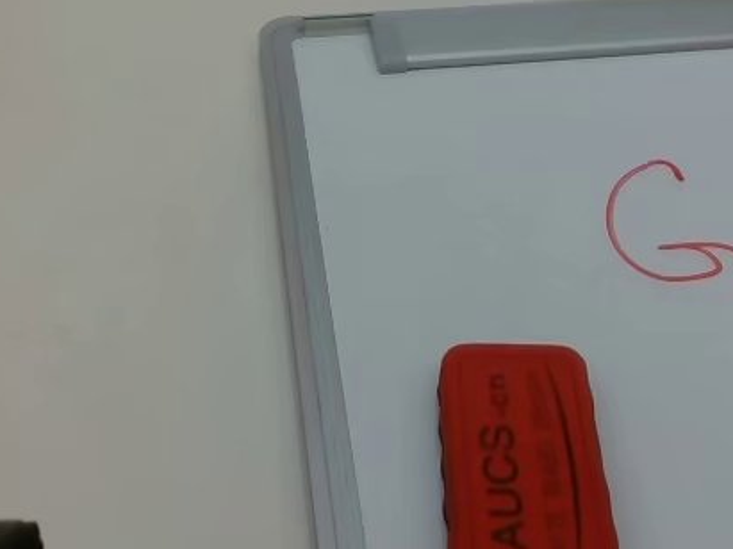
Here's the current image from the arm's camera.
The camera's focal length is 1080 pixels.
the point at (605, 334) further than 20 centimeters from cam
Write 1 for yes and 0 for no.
1
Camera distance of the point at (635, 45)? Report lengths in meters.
Around 0.587 meters.
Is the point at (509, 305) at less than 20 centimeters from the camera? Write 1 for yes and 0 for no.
0
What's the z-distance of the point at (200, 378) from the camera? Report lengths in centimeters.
Around 43.7 centimeters.
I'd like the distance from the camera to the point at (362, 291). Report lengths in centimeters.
Around 46.7 centimeters.
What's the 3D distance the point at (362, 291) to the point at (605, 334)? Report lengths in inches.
Around 4.1 inches.
